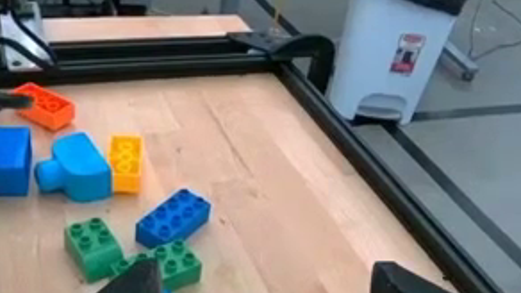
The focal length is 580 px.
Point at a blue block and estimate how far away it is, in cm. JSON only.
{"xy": [175, 218], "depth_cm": 48.1}
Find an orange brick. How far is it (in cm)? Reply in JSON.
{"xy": [125, 156], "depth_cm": 53.7}
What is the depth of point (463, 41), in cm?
316.1
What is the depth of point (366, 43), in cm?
212.2
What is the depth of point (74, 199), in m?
0.51
